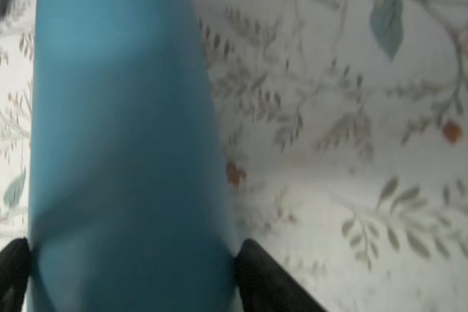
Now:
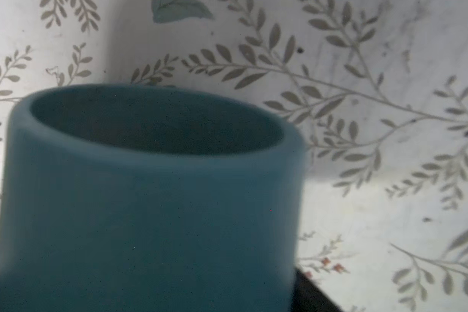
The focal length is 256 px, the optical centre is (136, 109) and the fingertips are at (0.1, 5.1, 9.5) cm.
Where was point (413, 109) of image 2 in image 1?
[314, 83]
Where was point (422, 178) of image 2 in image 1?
[337, 135]
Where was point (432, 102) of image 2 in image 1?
[326, 78]
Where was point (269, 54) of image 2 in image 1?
[215, 52]
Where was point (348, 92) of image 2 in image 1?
[268, 73]
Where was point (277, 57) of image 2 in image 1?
[220, 53]
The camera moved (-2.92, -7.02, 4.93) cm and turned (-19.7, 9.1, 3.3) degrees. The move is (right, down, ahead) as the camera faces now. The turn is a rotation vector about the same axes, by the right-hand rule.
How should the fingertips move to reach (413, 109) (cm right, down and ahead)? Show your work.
Same point in image 1: (314, 83)
Lens distortion: small
With the camera's turn undone = (314, 83) rotated by (19.7, -9.1, -3.3) degrees = (269, -16)
Shift in x = 269 - 413 = -144 px
Pixels from centre = 269 - 136 = 133 px
Depth = (focal length * move right - pixels from centre * move ahead) / shift = (256 * (-2.92) - 133 * 4.93) / (-144) = (-747.52 - 655.69) / (-144) = -1403.21 / (-144) = 9.7 cm
Right of the camera = (x - centre x) * depth / focal length = (413 - 136) * 9.7 / 256 = 10.5 cm
Down from the camera = (y - centre y) * depth / focal length = (109 - 109) * 9.7 / 256 = 0.0 cm
Offset = (right, down, depth) - fingertips = (10.5, 0.0, 9.7) - (0.1, 5.1, 9.5) = (10.4, -5.1, 0.2) cm
Would closing now pinch that exact spot? no
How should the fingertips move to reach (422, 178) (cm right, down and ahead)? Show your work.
Same point in image 1: (337, 135)
Lens distortion: small
With the camera's turn undone = (337, 135) rotated by (19.7, -9.1, -3.3) degrees = (281, 38)
Shift in x = 281 - 422 = -141 px
Pixels from centre = 281 - 136 = 145 px
Depth = (focal length * move right - pixels from centre * move ahead) / shift = (256 * (-2.92) - 145 * 4.93) / (-141) = (-747.52 - 714.85) / (-141) = -1462.37 / (-141) = 10.4 cm
Right of the camera: about 11.7 cm
Down from the camera: about 2.6 cm
Offset = (right, down, depth) - fingertips = (11.7, 2.6, 10.4) - (0.1, 5.1, 9.5) = (11.6, -2.5, 0.9) cm
Would closing now pinch that exact spot? no
